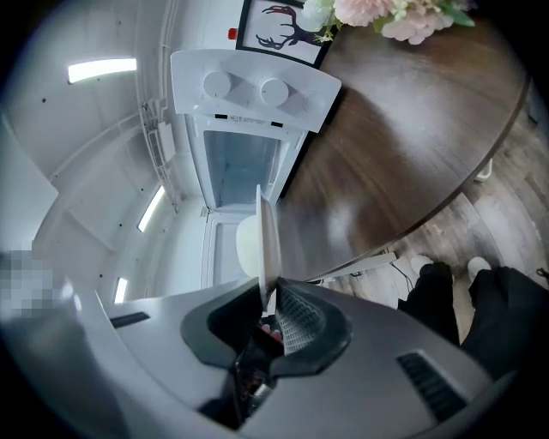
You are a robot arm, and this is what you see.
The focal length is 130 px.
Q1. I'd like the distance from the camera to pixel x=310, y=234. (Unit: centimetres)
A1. 25

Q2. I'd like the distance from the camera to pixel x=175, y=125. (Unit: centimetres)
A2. 238

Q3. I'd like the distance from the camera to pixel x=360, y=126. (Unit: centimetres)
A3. 13

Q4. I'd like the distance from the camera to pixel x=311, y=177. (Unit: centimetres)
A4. 26

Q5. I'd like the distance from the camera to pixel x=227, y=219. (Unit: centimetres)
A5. 44

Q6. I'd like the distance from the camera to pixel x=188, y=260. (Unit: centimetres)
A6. 307

